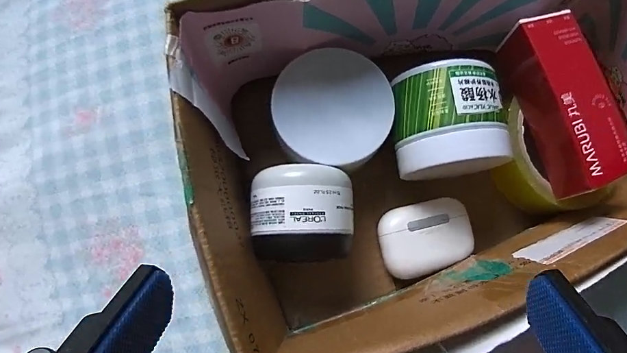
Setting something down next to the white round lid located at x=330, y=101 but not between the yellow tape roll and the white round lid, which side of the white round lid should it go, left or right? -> Left.
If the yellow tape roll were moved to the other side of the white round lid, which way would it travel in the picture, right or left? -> Left.
